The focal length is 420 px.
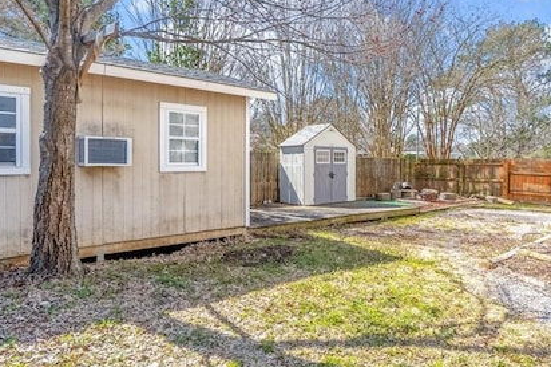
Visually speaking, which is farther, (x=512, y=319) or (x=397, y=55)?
(x=397, y=55)

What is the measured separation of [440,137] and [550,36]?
19.4ft

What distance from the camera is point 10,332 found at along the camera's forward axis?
315 cm

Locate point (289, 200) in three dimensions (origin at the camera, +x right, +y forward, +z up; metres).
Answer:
(0.40, 11.15, -0.43)

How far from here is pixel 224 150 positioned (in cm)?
675

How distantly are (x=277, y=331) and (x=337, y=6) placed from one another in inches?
121

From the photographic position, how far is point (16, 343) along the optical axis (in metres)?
2.98

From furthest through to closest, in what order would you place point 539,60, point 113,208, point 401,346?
point 539,60 > point 113,208 > point 401,346

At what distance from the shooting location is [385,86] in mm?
14685

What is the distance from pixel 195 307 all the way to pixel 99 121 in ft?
9.72

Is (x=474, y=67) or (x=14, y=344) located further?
(x=474, y=67)

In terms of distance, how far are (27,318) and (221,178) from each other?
366 cm

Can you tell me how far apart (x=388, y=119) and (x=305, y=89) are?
3.21 m

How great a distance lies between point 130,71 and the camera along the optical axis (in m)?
5.49

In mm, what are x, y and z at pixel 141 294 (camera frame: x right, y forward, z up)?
(-1248, 4102, -1031)

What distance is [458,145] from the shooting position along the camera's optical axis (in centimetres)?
1701

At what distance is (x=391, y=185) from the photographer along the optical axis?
13.9 m

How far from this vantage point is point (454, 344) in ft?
9.60

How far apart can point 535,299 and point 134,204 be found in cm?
483

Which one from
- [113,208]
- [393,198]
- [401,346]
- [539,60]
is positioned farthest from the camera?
[539,60]

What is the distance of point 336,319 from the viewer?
3418 millimetres

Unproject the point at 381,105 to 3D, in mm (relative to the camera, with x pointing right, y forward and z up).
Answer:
(3854, 14847, 2826)
